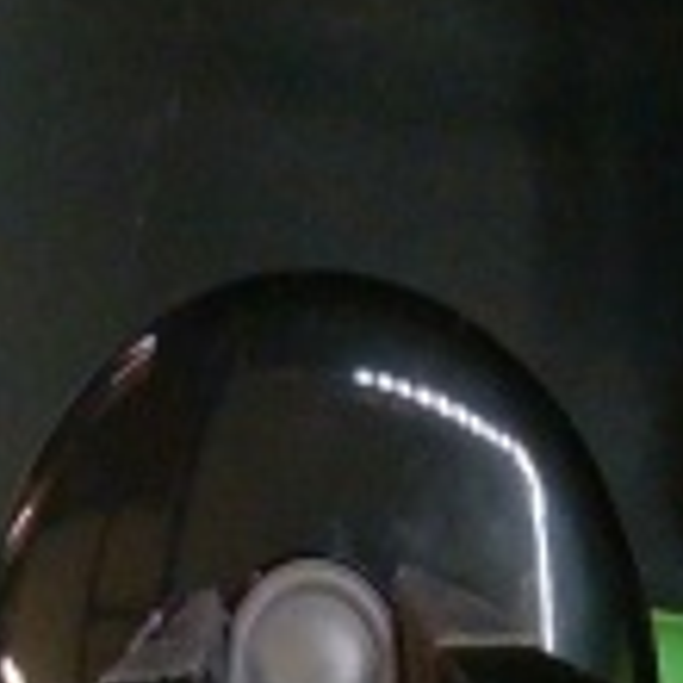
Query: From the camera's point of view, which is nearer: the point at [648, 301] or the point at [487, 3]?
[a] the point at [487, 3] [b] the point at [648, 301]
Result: [b] the point at [648, 301]
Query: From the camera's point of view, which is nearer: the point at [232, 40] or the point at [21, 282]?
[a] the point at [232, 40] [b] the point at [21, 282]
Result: [b] the point at [21, 282]
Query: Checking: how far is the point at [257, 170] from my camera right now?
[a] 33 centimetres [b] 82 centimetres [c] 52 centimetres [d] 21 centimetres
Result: [a] 33 centimetres
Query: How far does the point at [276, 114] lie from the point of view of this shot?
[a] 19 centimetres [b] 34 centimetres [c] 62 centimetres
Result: [b] 34 centimetres
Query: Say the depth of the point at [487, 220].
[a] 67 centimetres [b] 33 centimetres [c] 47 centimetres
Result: [b] 33 centimetres
